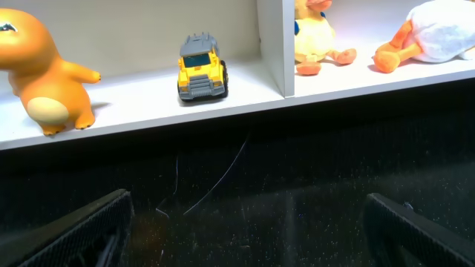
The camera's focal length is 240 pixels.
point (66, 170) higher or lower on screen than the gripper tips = higher
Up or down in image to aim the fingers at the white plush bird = up
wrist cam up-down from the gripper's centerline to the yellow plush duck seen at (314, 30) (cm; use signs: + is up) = +5.3
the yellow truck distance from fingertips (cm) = 22.7
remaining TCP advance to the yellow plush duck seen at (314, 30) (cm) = 30.8
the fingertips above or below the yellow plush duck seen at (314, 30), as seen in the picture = below
